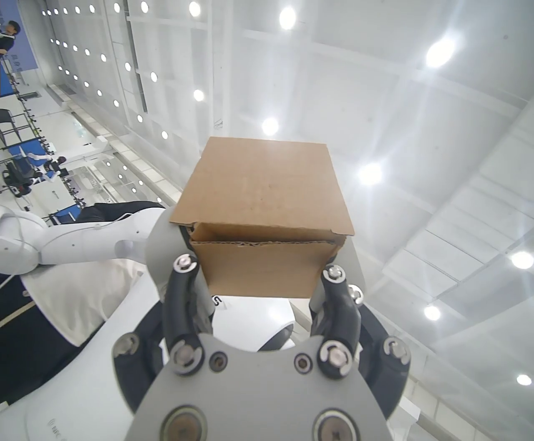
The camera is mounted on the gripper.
1. Would a 4 cm slot accommodate the small brown corrugated cardboard carton widthwise? Reply YES or NO.
NO
2. The small brown corrugated cardboard carton — depth? Tell me briefly.
9.7 cm, roughly.
